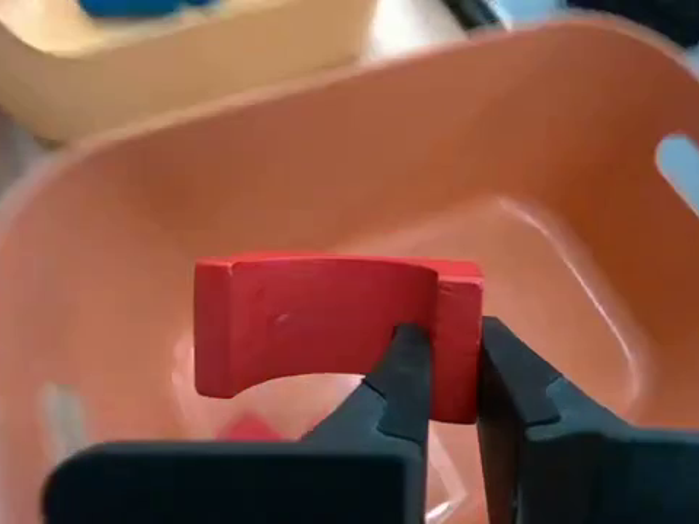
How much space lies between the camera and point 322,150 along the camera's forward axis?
0.669 feet

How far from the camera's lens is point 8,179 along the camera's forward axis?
0.945ft

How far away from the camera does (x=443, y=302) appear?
84 mm

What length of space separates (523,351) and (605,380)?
0.626 feet

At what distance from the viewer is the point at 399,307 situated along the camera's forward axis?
0.340 ft

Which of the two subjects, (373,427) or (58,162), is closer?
(373,427)

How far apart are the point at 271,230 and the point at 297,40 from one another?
0.455 ft

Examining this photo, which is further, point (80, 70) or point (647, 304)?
point (80, 70)

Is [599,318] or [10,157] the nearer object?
[599,318]

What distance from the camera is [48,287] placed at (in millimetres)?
163

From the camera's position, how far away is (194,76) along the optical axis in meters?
0.286

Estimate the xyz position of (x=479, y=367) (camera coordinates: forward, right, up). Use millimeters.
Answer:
(85, 24, -20)

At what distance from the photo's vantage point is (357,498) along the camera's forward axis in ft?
0.120

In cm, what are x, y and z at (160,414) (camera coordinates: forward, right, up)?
(21.2, -8.2, -6.7)

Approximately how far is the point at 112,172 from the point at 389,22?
0.265m

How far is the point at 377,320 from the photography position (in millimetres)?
105

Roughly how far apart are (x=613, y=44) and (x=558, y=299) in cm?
13.2
